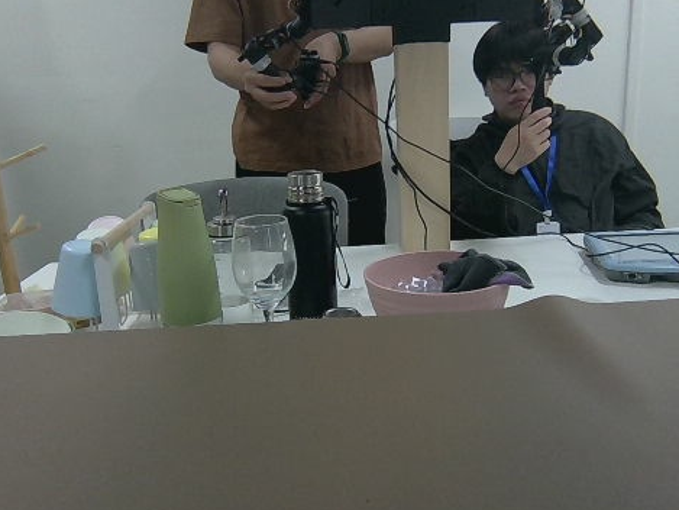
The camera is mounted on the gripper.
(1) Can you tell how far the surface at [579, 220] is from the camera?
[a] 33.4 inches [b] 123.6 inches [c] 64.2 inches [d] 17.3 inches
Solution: [c]
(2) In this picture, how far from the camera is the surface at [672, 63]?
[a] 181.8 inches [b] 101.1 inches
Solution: [b]
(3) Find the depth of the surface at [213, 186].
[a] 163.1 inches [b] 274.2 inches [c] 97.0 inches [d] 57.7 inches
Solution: [d]
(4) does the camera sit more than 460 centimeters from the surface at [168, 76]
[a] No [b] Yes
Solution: [a]
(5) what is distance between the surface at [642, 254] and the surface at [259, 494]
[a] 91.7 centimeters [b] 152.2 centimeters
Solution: [a]
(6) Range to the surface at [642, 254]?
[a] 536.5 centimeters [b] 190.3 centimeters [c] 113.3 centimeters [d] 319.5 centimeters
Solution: [c]
